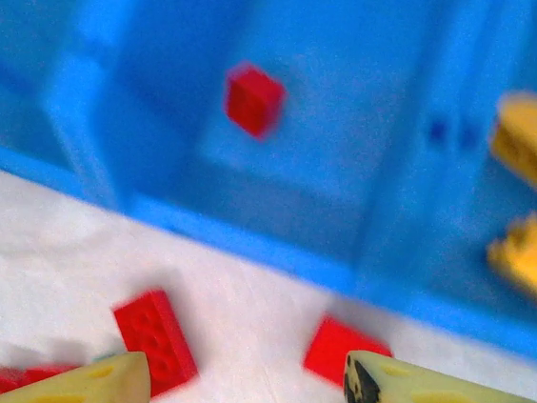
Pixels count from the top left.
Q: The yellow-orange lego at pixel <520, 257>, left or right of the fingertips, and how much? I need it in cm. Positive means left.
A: -13.6
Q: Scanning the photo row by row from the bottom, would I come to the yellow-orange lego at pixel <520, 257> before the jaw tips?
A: no
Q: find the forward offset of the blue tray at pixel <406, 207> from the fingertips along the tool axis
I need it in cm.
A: 5.3
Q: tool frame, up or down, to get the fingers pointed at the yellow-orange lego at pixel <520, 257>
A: down
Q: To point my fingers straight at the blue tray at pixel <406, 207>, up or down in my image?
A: up
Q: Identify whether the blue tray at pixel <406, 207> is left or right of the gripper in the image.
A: right
